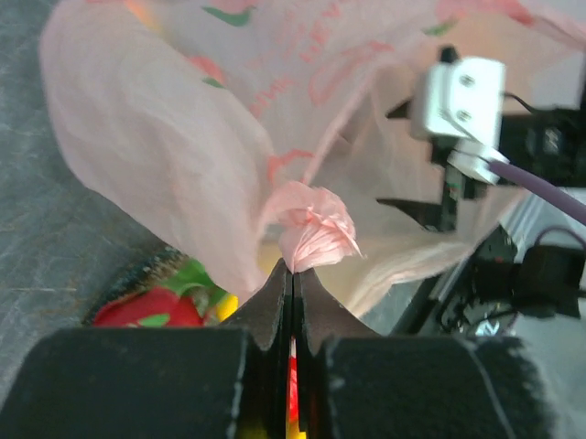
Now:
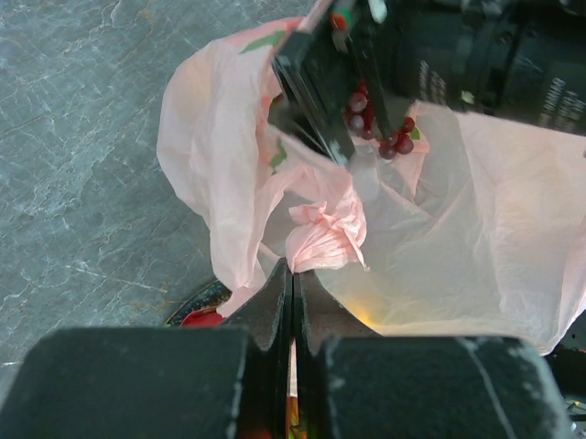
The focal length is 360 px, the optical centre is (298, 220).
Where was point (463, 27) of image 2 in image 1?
moved
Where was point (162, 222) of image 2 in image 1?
[52, 215]
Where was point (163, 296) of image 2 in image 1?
[72, 295]
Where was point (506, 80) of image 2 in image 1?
moved
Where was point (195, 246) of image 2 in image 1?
[98, 234]
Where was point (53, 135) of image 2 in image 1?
out of view
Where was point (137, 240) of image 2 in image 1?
[25, 240]
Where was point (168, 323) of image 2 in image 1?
[85, 322]
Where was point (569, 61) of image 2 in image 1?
moved
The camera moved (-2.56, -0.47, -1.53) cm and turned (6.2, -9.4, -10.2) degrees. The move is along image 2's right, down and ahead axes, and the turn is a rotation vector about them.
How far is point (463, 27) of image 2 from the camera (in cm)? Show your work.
In image 1: it moved, so can't triangulate
Depth ≈ 16.1 cm
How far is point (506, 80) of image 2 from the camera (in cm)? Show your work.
In image 1: it moved, so can't triangulate
Depth ≈ 15.7 cm
